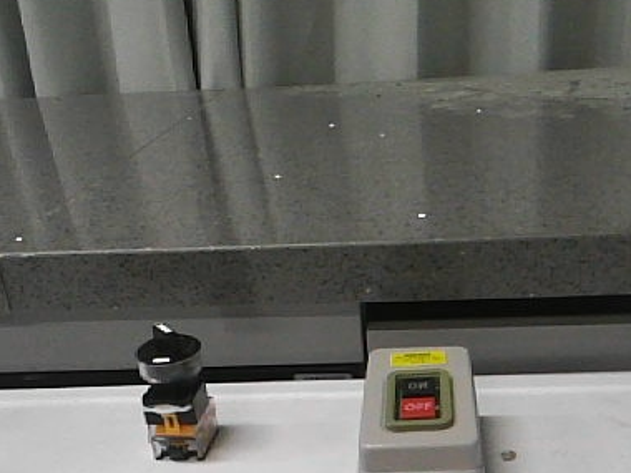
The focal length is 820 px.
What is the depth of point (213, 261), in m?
0.496
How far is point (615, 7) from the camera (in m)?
1.007
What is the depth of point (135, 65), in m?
1.051
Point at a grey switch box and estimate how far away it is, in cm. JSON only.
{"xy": [419, 447], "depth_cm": 37.4}
